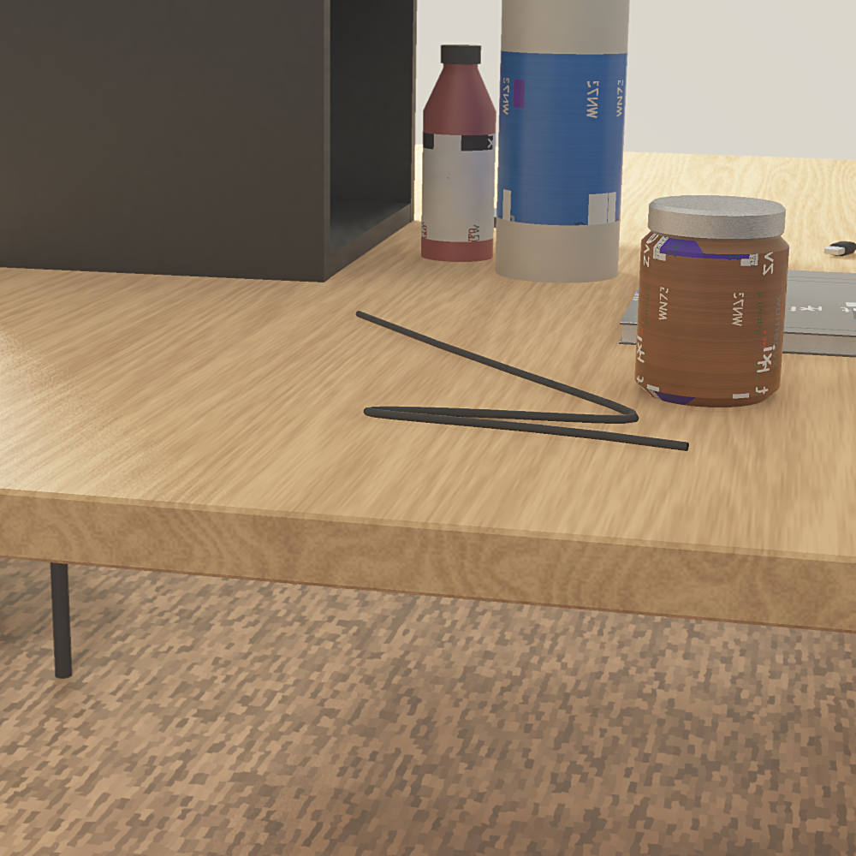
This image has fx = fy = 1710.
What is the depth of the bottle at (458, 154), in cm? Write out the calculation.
Physical size: about 15.6 cm
Endpoints: (457, 261), (460, 45)
Apparent size = sqrt((460 - 457)^2 + (261 - 45)^2) = 216 px
Depth = focal length * physical size / apparent size = 1710 * 15.6 / 216 = 123.5 cm
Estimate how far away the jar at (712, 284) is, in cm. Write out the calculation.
Physical size: about 10.7 cm
Endpoints: (707, 407), (717, 195)
Apparent size = sqrt((717 - 707)^2 + (407 - 195)^2) = 212 px
Depth = focal length * physical size / apparent size = 1710 * 10.7 / 212 = 86.3 cm
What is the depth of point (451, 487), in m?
0.705
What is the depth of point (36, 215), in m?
1.199
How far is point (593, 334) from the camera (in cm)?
101.5
